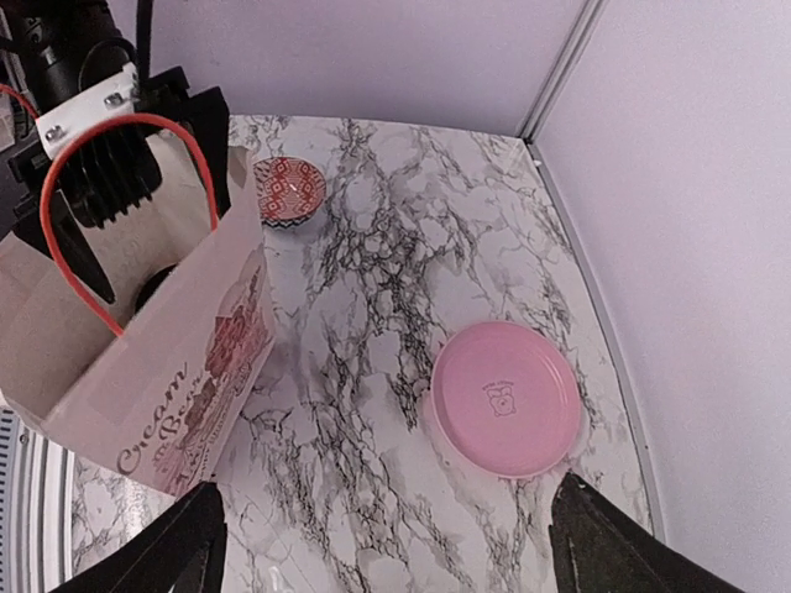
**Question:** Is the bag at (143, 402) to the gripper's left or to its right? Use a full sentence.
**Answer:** The bag at (143, 402) lies to the gripper's left.

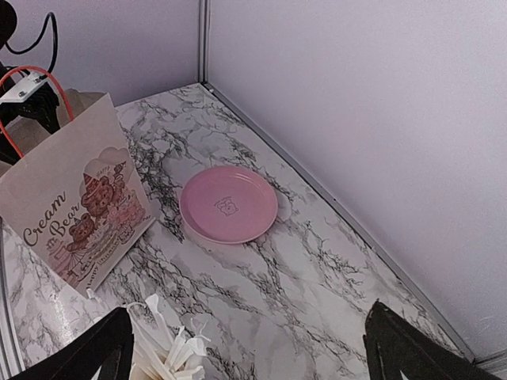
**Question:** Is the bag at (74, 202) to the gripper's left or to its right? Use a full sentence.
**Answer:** The bag at (74, 202) lies to the gripper's left.

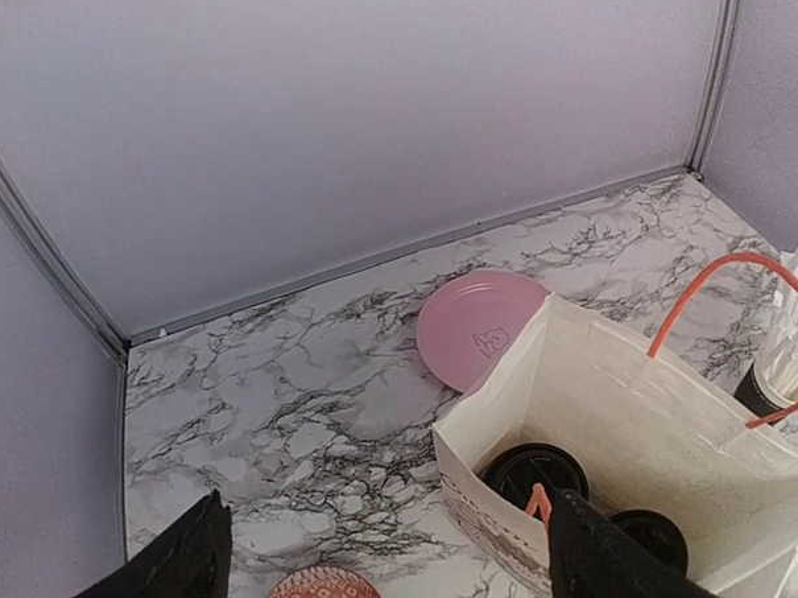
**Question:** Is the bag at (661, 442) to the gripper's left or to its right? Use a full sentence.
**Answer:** The bag at (661, 442) lies to the gripper's right.

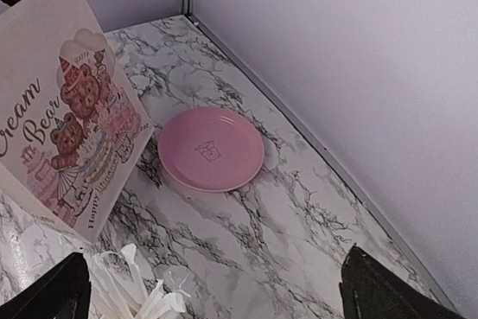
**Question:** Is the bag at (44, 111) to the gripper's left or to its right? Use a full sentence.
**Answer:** The bag at (44, 111) lies to the gripper's left.

